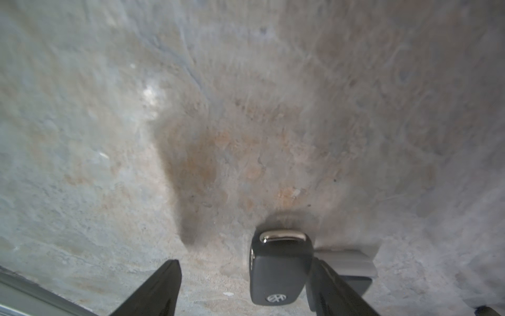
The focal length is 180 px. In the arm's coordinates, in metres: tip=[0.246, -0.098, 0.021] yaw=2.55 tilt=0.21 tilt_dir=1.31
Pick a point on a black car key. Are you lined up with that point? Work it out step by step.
Black car key: pixel (281, 255)
Going straight down, the gripper lands at: (245, 265)
Offset right in the image ≈ 0.017 m
Offset up in the image ≈ 0.015 m
Image right, in the arm's axes = (cos(yaw), sin(yaw)) = (cos(2.55), sin(2.55)) = (-0.830, 0.558)
Image up, in the arm's axes = (-sin(yaw), cos(yaw)) = (-0.558, -0.830)
Move = offset right × image right + offset up × image up = 0.017 × (-0.830, 0.558) + 0.015 × (-0.558, -0.830) = (-0.022, -0.003) m
New position = tip + move = (0.246, -0.098) + (-0.022, -0.003) = (0.224, -0.101) m
Distance to move = √((-0.022)² + (-0.003)²) = 0.022 m
Lined up (within 0.02 m)? 0.022 ≥ 0.02, so no
